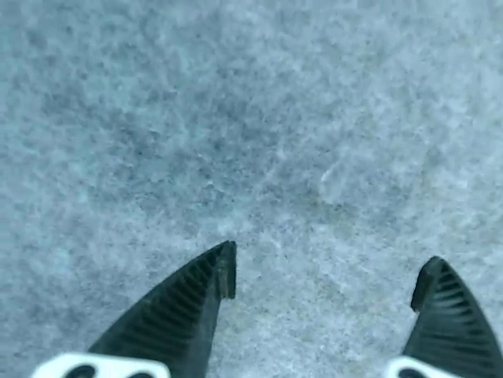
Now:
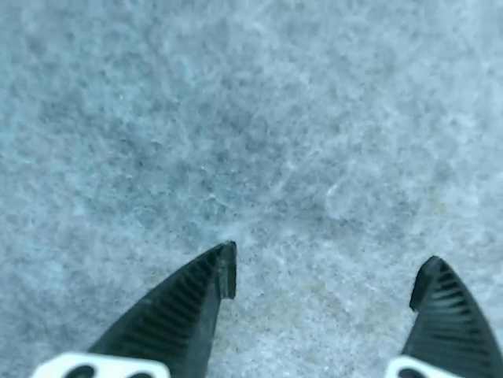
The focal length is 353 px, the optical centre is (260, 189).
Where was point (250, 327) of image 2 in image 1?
[248, 309]
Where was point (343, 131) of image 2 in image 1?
[336, 117]
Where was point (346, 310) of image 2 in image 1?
[341, 292]
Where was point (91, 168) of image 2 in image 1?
[93, 158]
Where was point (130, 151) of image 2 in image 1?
[129, 140]
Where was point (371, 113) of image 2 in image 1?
[363, 100]
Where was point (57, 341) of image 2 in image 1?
[65, 323]
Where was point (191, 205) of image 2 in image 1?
[190, 191]
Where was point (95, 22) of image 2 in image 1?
[92, 15]
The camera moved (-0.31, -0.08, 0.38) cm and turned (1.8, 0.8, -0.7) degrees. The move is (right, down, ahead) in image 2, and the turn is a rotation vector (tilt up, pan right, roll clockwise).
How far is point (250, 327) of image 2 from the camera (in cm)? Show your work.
In image 1: (248, 309)
Lens distortion: small
With the camera's turn undone = (248, 309) rotated by (-1.8, -0.8, 0.7) degrees = (241, 321)
Shift in x = 241 - 250 = -9 px, too small to triangulate
Estimated depth ~ 12.6 cm
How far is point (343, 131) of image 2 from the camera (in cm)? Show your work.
In image 1: (336, 117)
Lens distortion: small
With the camera's turn undone = (336, 117) rotated by (-1.8, -0.8, 0.7) degrees = (331, 130)
Shift in x = 331 - 343 = -12 px
Pixels from centre = 331 - 260 = 71 px
Depth = (focal length * move right - pixels from centre * move ahead) / shift = (353 * (-0.31) - 71 * 0.38) / (-12) = (-109.43 - 26.98) / (-12) = -136.41 / (-12) = 11.4 cm
